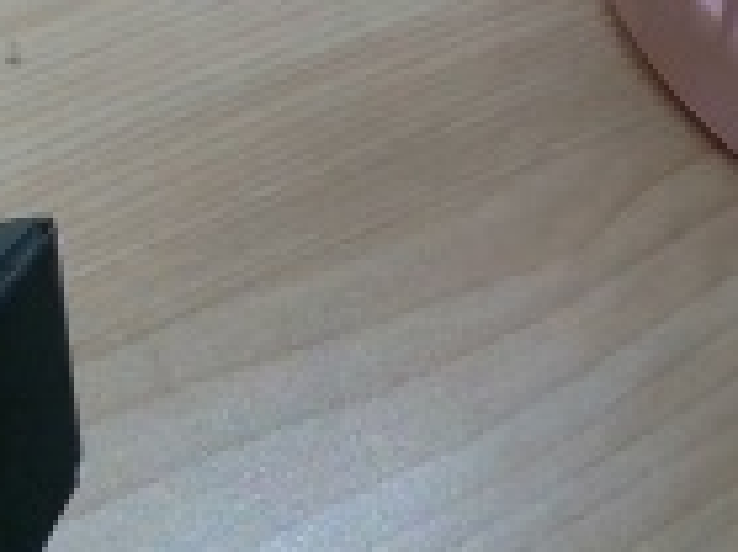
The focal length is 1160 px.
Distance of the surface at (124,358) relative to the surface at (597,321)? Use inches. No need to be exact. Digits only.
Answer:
3
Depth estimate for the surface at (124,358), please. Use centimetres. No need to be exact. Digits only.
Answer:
20
